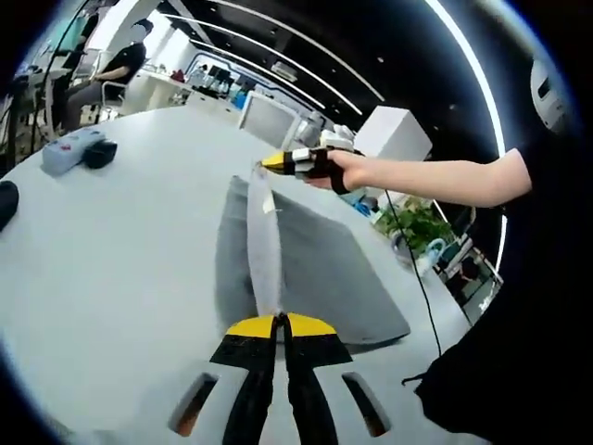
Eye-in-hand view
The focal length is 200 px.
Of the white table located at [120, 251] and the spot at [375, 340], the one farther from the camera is the spot at [375, 340].
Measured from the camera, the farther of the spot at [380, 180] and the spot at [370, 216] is the spot at [370, 216].
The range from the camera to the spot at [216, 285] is seven inches.
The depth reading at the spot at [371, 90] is one hundred twenty-five inches.
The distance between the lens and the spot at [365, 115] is one hundred eighty-two inches.
